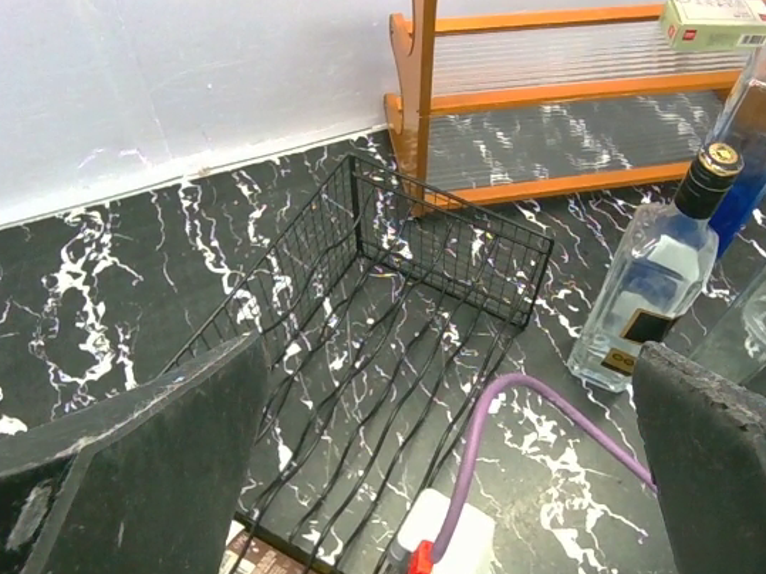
Does the brown label at (260, 566) lie on the left-hand or right-hand side of the gripper?

left

Along the approach direction, how far must the gripper still advance to reach the bottle at (665, 253)?

about 0.207 m

How far is the bottle at (665, 253) laterally from where the fingertips are?

right by 0.150 m

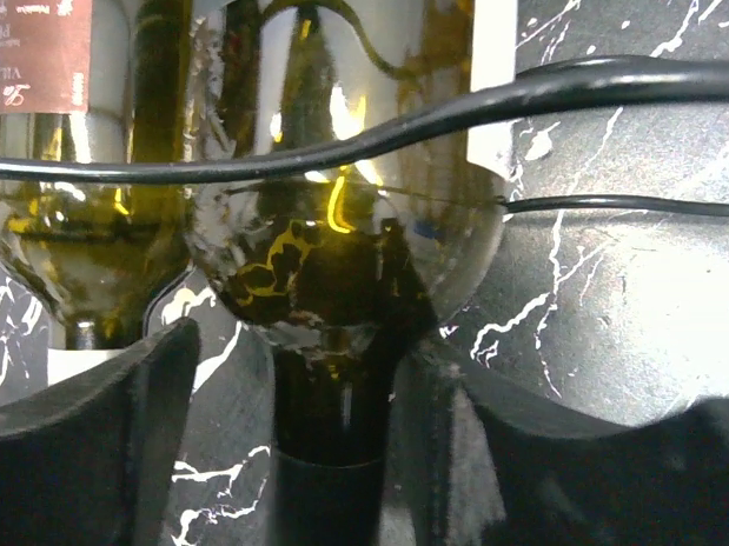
Does the wine bottle at (80, 42) lie on the left-hand or right-hand side of the gripper?

left

Along the approach direction, how far must the gripper still advance to reach the wine bottle at (80, 42)?

about 0.046 m

